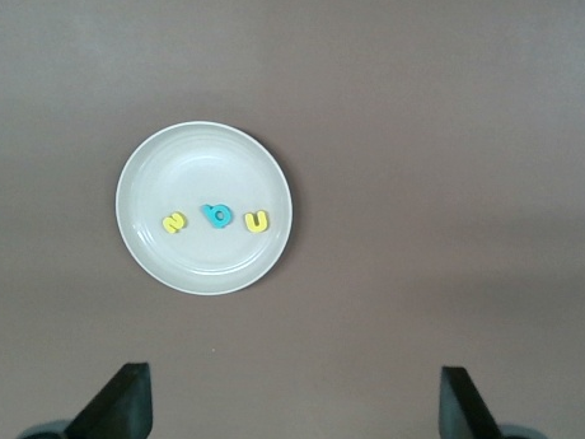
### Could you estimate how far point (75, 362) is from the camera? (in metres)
0.644 metres

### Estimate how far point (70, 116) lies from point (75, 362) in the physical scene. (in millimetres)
304 millimetres

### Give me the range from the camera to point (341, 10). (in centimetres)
52.0 centimetres

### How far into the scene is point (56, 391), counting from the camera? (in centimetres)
65.5 centimetres

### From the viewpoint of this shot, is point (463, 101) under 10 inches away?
No

